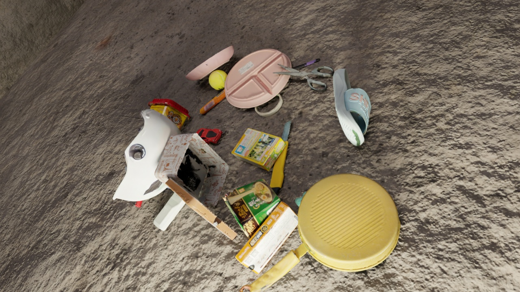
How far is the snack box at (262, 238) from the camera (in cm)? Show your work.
Opposite edges: (291, 208), (244, 266)
Actual span: about 15.9 cm
Apparent span = sqrt((291 - 244)^2 + (266 - 208)^2) = 75 px
Focal length: about 370 px
Depth = focal length * actual span / apparent span = 370 * 15.9 / 75 = 78.4 cm
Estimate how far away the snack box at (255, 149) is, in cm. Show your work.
Opposite edges: (240, 139), (279, 156)
Actual span: about 11.2 cm
Apparent span = sqrt((279 - 240)^2 + (156 - 139)^2) = 43 px
Depth = focal length * actual span / apparent span = 370 * 11.2 / 43 = 96.4 cm
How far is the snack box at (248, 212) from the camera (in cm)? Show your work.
Opposite edges: (226, 193), (253, 233)
Actual span: about 10.7 cm
Apparent span = sqrt((253 - 226)^2 + (233 - 193)^2) = 48 px
Depth = focal length * actual span / apparent span = 370 * 10.7 / 48 = 82.5 cm
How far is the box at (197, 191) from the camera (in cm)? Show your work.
Opposite edges: (157, 164), (236, 235)
Actual span: about 26.0 cm
Apparent span = sqrt((236 - 157)^2 + (235 - 164)^2) = 106 px
Depth = focal length * actual span / apparent span = 370 * 26.0 / 106 = 90.8 cm
